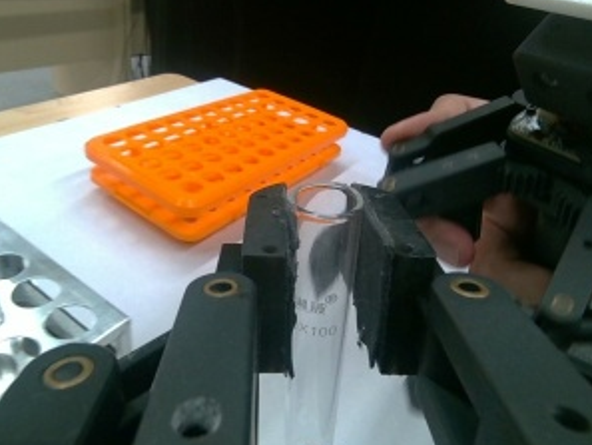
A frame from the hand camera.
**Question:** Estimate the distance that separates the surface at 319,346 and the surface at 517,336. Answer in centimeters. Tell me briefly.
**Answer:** Measured in 3D, the distance from the surface at 319,346 to the surface at 517,336 is 4.5 cm.

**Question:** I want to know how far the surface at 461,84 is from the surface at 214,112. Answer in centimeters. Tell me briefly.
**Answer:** As the crow flies, the surface at 461,84 to the surface at 214,112 is 77.3 cm.

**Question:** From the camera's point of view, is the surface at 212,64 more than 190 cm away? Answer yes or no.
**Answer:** no

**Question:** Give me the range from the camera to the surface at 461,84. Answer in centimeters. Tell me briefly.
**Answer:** The surface at 461,84 is at a depth of 101.5 cm.

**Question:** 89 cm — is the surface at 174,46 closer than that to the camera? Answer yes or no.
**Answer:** no

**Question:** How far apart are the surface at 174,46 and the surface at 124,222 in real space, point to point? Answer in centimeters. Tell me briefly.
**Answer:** Taking depth into account, the surface at 174,46 and the surface at 124,222 are 126.7 cm apart.

